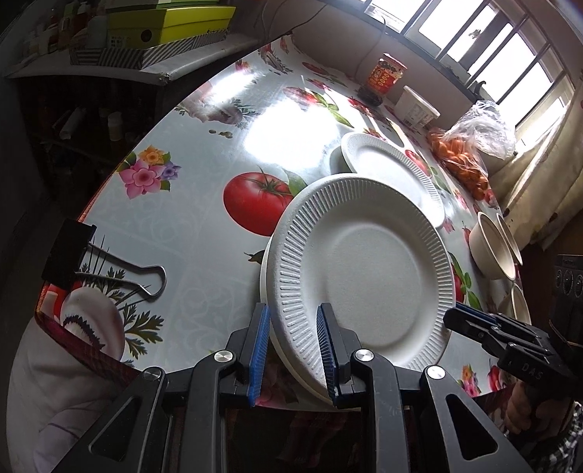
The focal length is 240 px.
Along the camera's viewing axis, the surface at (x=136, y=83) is 10.5 in out.
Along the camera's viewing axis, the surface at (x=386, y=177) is 11.6 in out.
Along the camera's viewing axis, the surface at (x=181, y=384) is 2.6 in out.
